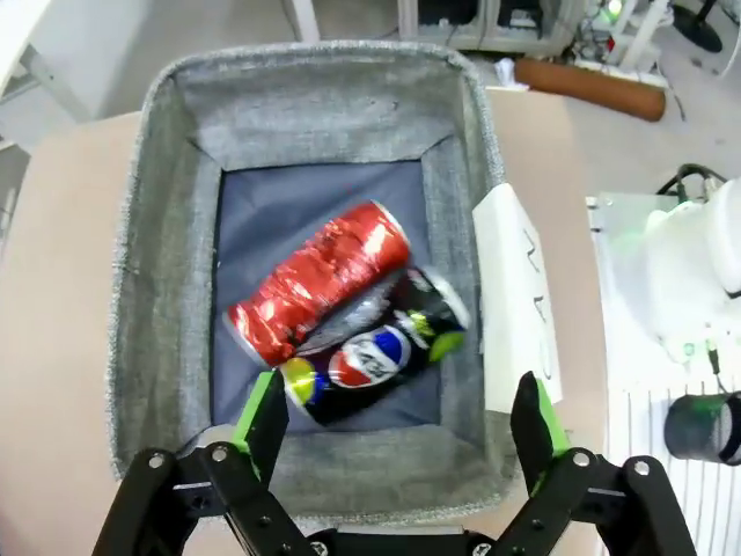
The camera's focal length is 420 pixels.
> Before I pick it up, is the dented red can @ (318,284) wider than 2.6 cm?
yes
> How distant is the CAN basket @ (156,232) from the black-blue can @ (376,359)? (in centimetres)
17.5 cm
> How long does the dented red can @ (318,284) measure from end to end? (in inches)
4.8 in
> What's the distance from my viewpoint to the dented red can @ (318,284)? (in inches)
10.0 in
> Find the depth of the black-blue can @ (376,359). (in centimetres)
25.1 cm
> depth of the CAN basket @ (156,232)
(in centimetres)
26.7 cm
